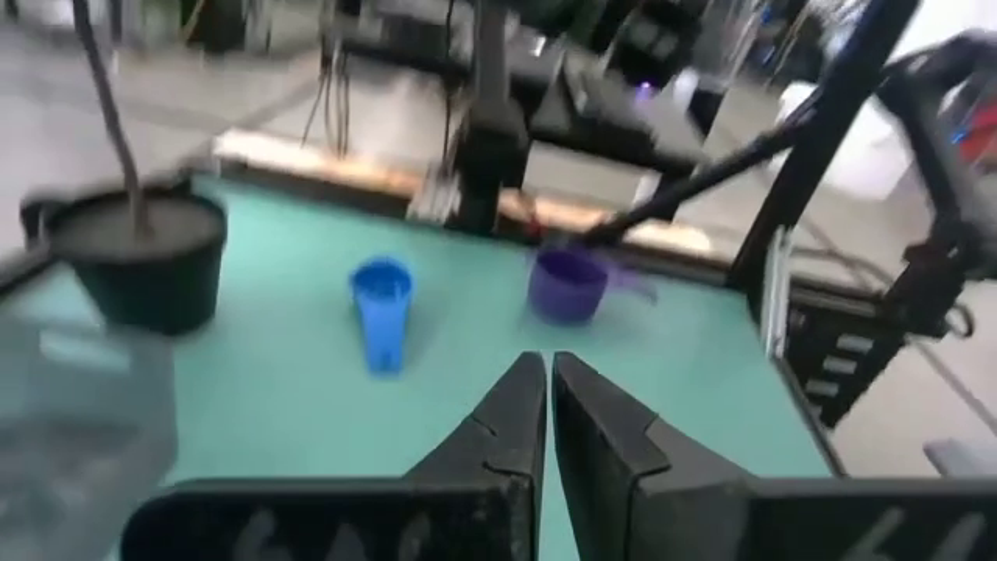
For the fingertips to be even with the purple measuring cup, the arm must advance 16.6 inches.
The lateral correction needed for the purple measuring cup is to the right.
